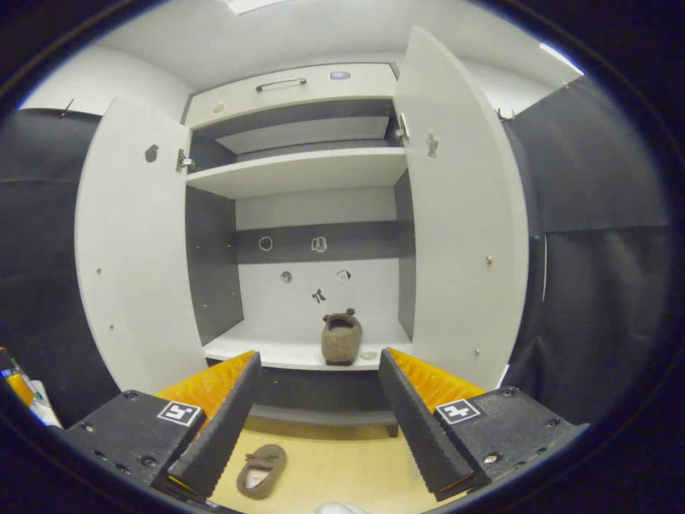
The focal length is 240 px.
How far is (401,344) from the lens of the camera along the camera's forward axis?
1.739 ft

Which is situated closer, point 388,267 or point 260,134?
point 260,134

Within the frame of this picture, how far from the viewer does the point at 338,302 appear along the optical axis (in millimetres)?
718

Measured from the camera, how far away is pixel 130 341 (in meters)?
0.233

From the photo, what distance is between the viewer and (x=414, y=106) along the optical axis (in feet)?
0.975

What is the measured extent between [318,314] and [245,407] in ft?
2.092

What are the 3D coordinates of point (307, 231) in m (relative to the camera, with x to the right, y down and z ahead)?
(-0.104, -0.089, 0.706)

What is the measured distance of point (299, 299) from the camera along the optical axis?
2.352 ft

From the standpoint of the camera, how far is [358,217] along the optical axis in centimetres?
70.5

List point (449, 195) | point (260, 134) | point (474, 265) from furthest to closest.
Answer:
point (260, 134)
point (449, 195)
point (474, 265)

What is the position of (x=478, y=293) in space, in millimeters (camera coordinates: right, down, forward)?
(138, 40, 208)

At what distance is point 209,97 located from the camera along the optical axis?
0.377 metres

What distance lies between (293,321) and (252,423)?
16.50 inches

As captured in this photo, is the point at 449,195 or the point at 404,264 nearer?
the point at 449,195

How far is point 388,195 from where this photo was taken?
0.699 m

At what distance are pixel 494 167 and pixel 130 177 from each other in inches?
18.98

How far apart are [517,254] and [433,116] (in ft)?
0.762

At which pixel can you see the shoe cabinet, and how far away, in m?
(292,86), 0.386 m
